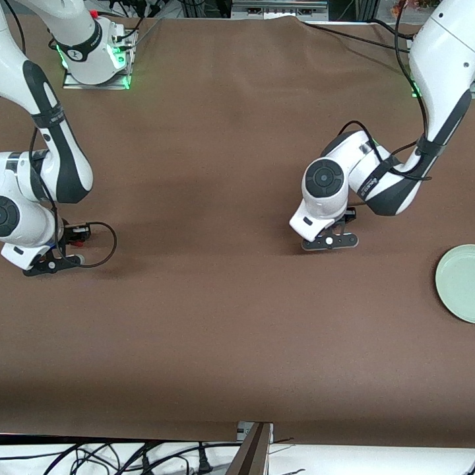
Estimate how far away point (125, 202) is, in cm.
114.3
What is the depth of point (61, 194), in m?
0.796
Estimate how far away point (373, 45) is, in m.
1.301
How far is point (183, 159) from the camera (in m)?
1.185
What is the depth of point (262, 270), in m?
1.080
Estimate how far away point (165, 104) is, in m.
1.241
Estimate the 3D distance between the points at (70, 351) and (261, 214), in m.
0.570
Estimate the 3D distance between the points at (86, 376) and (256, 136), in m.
0.749
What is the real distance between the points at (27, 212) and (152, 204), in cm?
40.2
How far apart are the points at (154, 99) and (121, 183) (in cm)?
27.5
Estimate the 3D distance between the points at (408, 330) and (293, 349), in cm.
28.1
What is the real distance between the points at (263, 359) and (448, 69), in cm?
70.7
